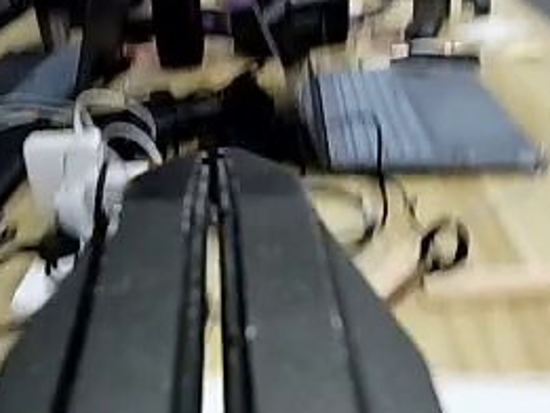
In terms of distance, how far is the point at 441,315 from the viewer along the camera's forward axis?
55.9cm

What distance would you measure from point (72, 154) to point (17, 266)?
0.124 metres

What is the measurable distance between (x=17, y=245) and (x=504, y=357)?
45.6 centimetres

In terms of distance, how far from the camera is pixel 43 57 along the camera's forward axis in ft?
3.965

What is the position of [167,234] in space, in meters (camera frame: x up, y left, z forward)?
(-0.003, 0.012, 0.074)

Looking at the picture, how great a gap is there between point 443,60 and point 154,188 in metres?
1.051

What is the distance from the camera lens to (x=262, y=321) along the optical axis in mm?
66

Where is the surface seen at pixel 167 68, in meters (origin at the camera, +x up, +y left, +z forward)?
(0.245, 0.191, 1.103)

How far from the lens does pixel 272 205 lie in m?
0.080

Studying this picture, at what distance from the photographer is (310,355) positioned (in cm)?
6.4

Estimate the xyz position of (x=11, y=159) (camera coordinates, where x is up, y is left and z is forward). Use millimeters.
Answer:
(58, 326, 763)

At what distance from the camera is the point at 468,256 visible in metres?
0.629

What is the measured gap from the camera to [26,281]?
1.903 ft

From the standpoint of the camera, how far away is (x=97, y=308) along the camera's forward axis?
66 mm

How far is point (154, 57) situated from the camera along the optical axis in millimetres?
1165
